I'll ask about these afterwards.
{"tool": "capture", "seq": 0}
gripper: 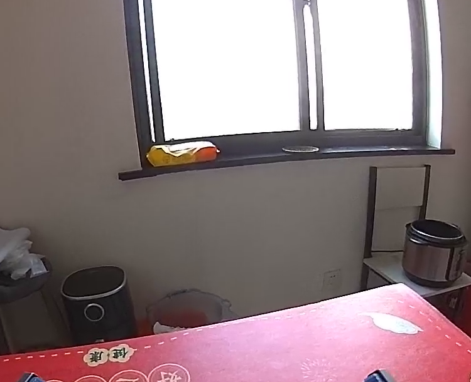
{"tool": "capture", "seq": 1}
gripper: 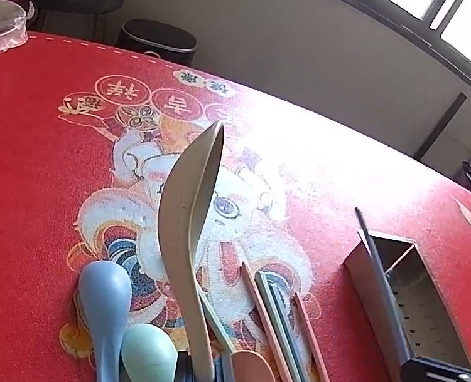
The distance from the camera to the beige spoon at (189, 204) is 0.4 feet.
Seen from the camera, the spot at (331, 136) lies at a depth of 2.0 feet.
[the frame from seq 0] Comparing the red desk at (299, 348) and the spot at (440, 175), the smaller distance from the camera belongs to the red desk at (299, 348).
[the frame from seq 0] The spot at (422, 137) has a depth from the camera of 6.0 feet.
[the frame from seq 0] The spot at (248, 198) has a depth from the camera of 4.9 feet.
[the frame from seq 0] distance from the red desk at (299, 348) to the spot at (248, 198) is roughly 2.8 feet
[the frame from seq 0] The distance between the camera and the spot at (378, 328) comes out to 2.3 feet.
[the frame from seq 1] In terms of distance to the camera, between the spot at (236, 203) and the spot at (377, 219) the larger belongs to the spot at (377, 219).
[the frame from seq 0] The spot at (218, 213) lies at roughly 4.8 feet from the camera.
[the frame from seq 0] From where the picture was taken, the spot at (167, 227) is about 4.6 feet away.
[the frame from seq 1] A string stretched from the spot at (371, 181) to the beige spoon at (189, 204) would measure 1.6 feet.
